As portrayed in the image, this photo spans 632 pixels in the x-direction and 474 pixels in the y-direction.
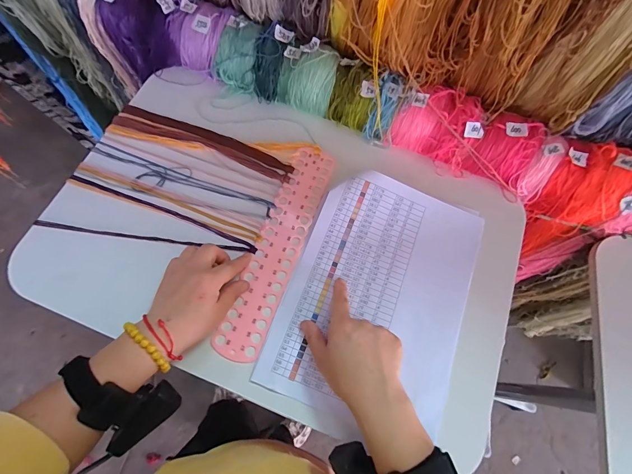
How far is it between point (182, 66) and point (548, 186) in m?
0.542

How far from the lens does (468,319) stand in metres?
0.404

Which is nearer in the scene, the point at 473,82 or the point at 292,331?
the point at 292,331

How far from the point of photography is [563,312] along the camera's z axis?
750 millimetres

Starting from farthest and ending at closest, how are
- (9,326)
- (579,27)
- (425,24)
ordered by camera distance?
(9,326) → (425,24) → (579,27)

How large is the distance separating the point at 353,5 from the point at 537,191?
0.343 meters

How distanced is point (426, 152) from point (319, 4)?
9.23 inches

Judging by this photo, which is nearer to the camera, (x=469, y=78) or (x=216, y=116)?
(x=469, y=78)

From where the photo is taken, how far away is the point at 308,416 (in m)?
0.348

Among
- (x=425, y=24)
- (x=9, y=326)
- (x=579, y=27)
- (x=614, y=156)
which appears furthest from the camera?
(x=9, y=326)

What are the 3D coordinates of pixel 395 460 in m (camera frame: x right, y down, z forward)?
(0.068, 0.190, 0.277)

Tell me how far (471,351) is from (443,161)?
0.835 feet

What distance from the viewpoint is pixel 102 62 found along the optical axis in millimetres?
556

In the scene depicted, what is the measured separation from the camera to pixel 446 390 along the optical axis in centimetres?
36.8

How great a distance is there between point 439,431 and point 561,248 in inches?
15.27

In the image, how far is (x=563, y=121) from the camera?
0.419 metres

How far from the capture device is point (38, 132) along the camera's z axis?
128.6cm

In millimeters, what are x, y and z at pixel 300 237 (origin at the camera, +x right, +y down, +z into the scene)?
(-21, 1, 419)

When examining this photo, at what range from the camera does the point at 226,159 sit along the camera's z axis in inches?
17.71

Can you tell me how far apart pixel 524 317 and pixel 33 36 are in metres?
1.202

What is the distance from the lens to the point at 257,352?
36.8 cm

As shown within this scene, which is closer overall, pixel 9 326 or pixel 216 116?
pixel 216 116

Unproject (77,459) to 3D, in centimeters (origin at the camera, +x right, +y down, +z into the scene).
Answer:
(-21.0, 19.6, 28.6)
